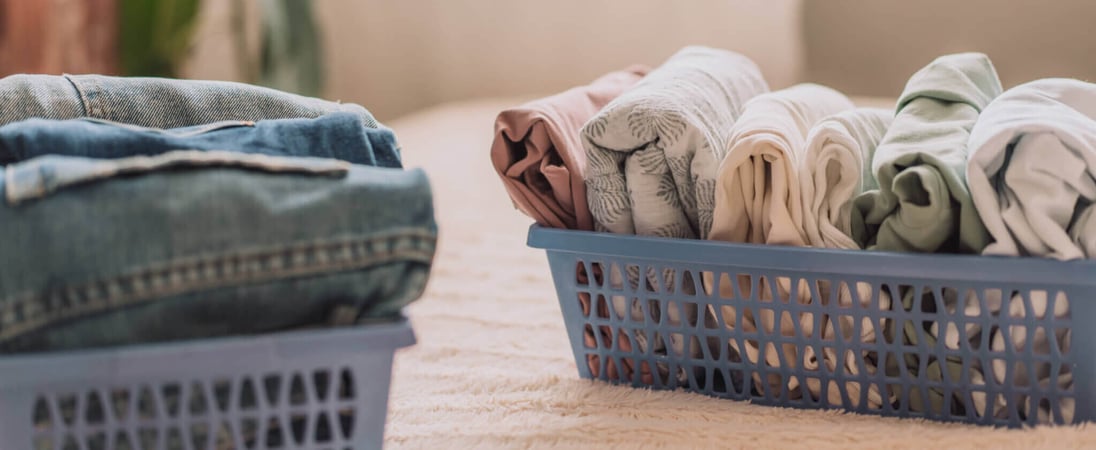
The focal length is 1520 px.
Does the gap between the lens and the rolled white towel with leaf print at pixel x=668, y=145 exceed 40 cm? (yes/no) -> yes
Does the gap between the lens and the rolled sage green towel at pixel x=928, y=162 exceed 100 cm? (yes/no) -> no
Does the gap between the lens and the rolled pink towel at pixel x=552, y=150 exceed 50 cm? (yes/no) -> yes
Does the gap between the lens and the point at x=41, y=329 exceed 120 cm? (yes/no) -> no
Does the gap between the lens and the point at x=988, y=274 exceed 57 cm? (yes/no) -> yes
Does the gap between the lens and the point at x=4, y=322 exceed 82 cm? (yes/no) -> no
